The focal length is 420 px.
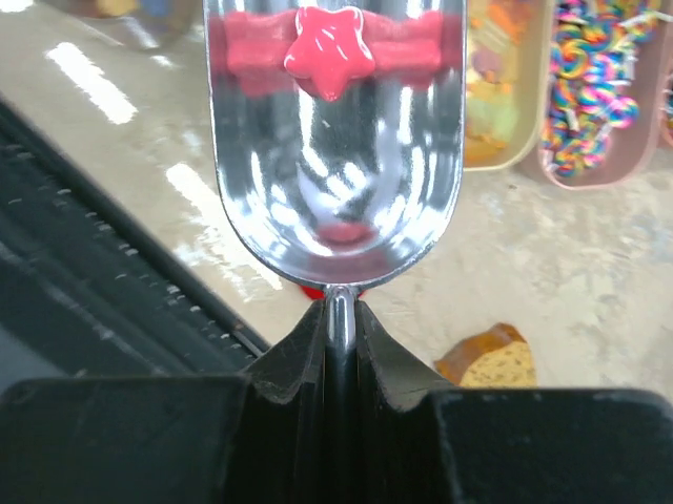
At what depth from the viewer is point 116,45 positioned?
0.894 feet

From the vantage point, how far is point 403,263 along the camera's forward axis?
0.409 feet

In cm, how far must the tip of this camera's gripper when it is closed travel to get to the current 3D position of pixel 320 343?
4.3

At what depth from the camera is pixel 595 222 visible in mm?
386

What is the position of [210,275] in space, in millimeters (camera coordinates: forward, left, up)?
(331, 107, -14)

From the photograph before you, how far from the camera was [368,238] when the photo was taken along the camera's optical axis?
12.5cm

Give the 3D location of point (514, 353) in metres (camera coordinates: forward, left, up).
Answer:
(0.383, -0.158, -0.088)

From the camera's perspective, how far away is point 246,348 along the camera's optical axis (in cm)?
35.5

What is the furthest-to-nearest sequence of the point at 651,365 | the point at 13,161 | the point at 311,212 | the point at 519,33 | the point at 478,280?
the point at 651,365 → the point at 478,280 → the point at 519,33 → the point at 13,161 → the point at 311,212

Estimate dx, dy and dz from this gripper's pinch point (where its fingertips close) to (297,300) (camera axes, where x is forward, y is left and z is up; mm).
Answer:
(203, 39, -18)

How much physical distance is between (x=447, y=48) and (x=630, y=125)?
0.297 metres

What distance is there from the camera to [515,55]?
0.308 metres

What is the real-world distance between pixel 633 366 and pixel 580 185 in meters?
0.251

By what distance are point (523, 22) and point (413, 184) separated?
250 millimetres

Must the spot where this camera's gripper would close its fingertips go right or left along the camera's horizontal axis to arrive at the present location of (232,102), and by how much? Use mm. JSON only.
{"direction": "left", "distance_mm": 31}

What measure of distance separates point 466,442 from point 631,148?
38.7cm

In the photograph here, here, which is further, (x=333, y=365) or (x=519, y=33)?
(x=519, y=33)

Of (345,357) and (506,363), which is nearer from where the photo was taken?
(345,357)

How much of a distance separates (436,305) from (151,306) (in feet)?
0.797

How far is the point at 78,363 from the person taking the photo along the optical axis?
324mm

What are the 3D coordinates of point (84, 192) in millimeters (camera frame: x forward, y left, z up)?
(295, 187, 47)

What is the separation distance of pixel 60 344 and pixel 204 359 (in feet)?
0.355

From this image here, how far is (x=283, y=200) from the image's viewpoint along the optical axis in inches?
4.87

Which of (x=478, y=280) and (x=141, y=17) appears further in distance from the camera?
(x=478, y=280)

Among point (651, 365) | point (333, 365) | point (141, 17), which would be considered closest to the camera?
point (333, 365)

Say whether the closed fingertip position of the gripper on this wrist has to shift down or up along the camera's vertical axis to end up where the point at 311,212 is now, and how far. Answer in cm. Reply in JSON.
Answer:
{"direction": "up", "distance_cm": 3.2}

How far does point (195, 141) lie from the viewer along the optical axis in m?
0.299
